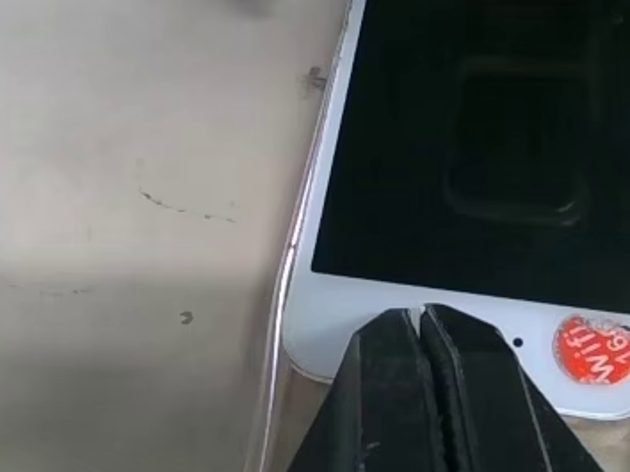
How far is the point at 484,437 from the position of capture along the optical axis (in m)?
0.06

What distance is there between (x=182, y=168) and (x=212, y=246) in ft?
0.06

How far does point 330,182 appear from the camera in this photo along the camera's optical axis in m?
0.12

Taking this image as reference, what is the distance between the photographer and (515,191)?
4.40 inches

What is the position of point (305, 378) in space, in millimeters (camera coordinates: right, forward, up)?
(-2, 111, -23)

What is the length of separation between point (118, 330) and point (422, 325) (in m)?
0.06

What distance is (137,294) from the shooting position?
12.5cm

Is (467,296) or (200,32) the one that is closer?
(467,296)

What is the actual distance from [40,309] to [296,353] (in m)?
0.05

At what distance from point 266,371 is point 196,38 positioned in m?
0.07

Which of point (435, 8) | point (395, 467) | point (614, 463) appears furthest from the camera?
point (435, 8)

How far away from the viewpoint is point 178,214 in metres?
0.13

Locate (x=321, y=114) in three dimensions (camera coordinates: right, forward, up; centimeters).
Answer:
(0.1, 13.1, 2.2)

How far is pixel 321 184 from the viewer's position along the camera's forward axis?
0.391 feet

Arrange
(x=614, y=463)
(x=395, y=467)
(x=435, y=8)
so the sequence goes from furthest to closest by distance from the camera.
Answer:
(x=435, y=8)
(x=614, y=463)
(x=395, y=467)

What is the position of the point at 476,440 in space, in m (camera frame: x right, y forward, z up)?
(0.015, 0.063, -0.019)

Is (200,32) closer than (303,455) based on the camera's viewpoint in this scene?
No

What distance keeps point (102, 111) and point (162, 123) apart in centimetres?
1.4

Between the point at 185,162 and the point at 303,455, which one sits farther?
the point at 185,162

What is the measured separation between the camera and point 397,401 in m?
0.07

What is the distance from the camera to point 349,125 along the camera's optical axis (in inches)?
4.85

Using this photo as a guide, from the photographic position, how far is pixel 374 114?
123 mm

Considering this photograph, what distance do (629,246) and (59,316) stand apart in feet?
0.32
